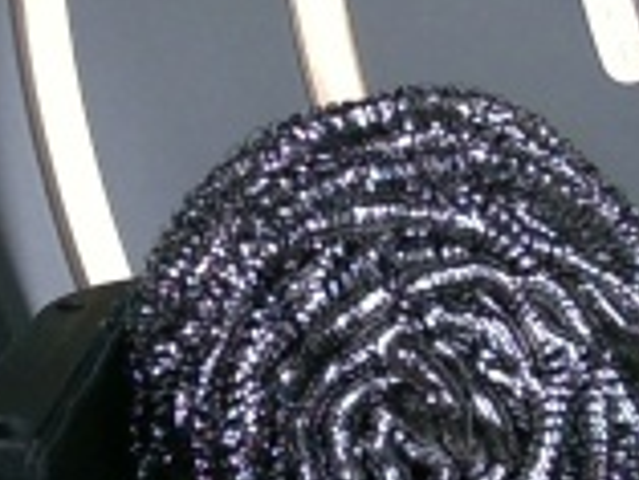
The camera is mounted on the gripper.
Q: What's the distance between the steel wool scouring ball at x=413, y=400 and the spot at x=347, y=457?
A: 0.007m
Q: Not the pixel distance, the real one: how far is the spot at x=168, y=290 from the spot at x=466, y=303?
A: 0.024m
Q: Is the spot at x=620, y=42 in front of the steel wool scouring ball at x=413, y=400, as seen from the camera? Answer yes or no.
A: no
